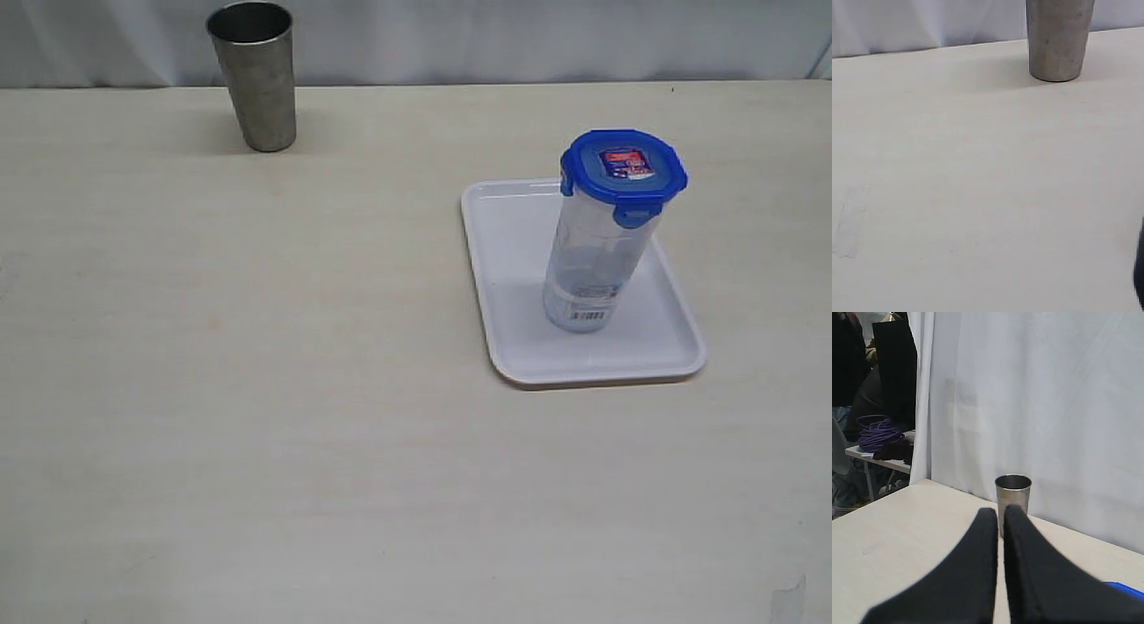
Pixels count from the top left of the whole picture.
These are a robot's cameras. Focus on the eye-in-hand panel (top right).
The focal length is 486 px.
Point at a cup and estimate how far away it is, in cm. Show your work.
Pixel: (1064, 7)
Edges: (1025, 10), (1092, 10)
Size in pixels = 1092 - 1025 = 67 px
Actual size ≈ 7.1 cm
Distance = focal length · actual size / size in pixels = 486 · 7.1 / 67 = 51.5 cm
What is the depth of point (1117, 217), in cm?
37.0
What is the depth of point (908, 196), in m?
0.407
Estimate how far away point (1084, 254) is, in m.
0.341
